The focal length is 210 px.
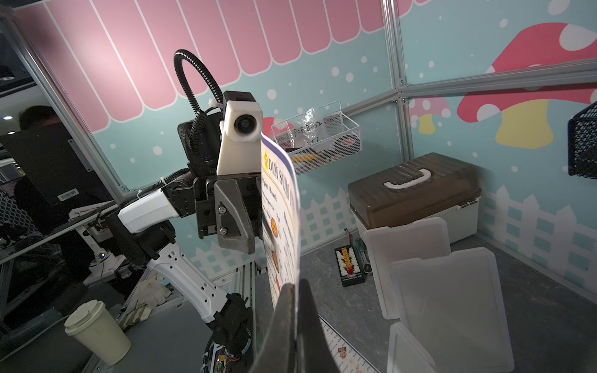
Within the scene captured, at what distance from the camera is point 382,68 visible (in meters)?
0.747

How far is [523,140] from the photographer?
48.1cm

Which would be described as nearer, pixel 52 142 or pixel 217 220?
pixel 217 220

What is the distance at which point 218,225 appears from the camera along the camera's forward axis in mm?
197

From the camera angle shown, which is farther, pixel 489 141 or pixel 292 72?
pixel 292 72

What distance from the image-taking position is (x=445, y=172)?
57.7 cm

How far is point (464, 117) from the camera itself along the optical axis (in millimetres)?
596

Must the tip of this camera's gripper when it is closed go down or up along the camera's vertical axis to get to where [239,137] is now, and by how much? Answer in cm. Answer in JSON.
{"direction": "up", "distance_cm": 9.1}

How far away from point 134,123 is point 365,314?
84.0cm

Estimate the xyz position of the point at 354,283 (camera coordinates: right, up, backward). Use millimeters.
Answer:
(183, -288, -626)

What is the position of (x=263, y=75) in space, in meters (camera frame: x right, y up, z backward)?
(-0.098, 0.318, -0.678)

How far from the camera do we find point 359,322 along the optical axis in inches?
20.86

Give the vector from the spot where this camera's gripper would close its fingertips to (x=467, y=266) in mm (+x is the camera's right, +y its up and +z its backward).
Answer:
(299, -88, -265)

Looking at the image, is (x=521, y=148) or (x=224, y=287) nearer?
(x=521, y=148)

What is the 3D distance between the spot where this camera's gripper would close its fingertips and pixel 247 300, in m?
0.677

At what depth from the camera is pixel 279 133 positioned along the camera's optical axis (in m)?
0.696

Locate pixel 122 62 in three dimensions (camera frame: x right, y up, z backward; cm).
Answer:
(-48.9, 31.6, -59.5)

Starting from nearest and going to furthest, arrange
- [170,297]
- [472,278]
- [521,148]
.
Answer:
[472,278] < [521,148] < [170,297]

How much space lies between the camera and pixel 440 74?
0.618 meters

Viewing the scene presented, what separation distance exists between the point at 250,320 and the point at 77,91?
79.5 cm

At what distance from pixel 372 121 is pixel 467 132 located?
0.950ft

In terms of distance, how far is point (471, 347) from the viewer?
1.243 ft

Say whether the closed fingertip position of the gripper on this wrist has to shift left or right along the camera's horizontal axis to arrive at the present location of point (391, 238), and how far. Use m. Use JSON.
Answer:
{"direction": "right", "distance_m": 0.216}

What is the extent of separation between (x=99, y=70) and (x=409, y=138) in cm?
104.0

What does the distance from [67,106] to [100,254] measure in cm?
85.8

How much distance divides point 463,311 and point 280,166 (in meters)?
0.468

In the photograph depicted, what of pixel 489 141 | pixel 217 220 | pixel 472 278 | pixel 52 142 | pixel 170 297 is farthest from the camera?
pixel 170 297
